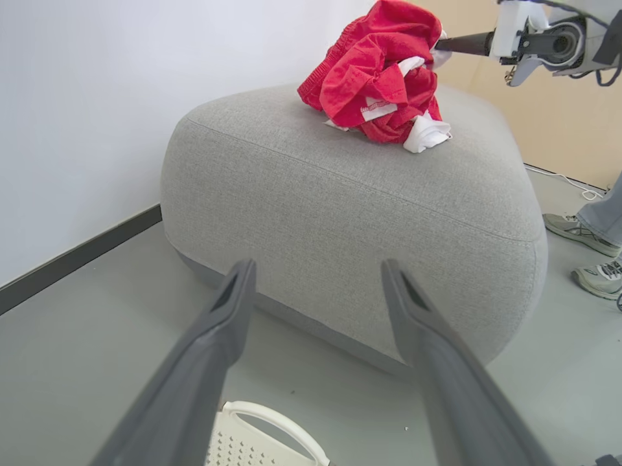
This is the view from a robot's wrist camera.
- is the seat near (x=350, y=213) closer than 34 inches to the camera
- Yes.
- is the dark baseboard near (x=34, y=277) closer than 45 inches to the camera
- Yes.
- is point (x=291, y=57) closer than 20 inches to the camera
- No.
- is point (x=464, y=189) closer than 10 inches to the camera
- No.
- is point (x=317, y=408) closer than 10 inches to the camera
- No.
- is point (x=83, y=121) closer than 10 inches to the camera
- No.
